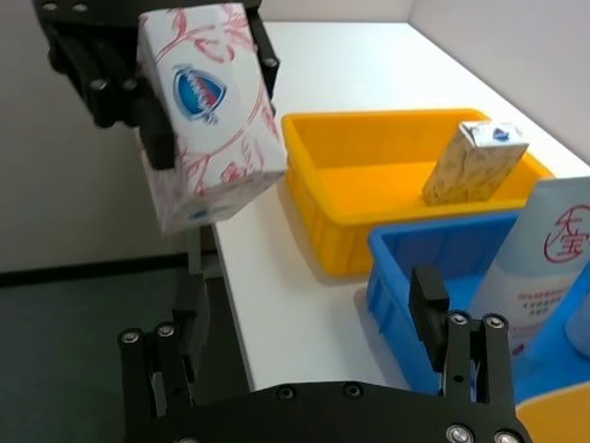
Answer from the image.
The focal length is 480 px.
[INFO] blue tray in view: true
